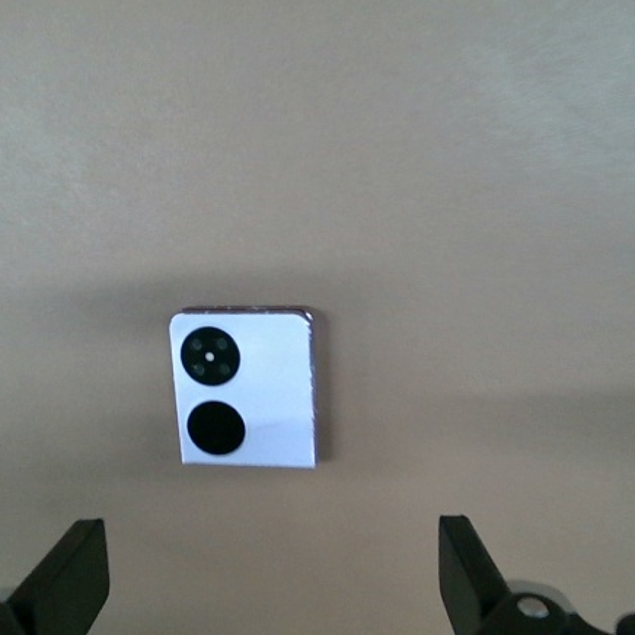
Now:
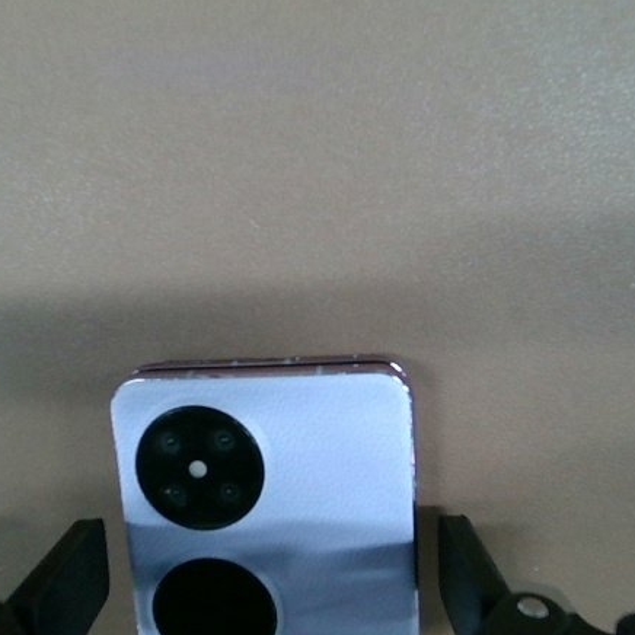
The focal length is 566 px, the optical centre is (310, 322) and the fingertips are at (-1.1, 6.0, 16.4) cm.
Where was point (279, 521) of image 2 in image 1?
[246, 384]
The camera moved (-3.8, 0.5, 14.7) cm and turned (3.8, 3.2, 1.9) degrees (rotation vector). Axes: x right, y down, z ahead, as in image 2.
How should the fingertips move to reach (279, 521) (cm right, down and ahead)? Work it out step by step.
In image 1: (246, 384)
Lens distortion: small
Without the rotation = (246, 384) rotated by (-3.8, -3.2, -1.9) degrees = (216, 426)
Disparity in y = 426 - 521 = -95 px
Pixels from centre = 426 - 322 = 104 px
Depth = (focal length * move down - pixels from centre * move ahead) / disparity = (566 * 0.5 - 104 * 14.7) / (-95) = (283 - 1528.8) / (-95) = -1245.8 / (-95) = 13.1 cm
Right of the camera = (x - centre x) * depth / focal length = (279 - 310) * 13.1 / 566 = -0.7 cm
Down from the camera = (y - centre y) * depth / focal length = (521 - 322) * 13.1 / 566 = 4.6 cm
Offset = (right, down, depth) - fingertips = (-0.7, 4.6, 13.1) - (-1.1, 6.0, 16.4) = (0.4, -1.4, -3.3) cm
Between the fingers? maybe
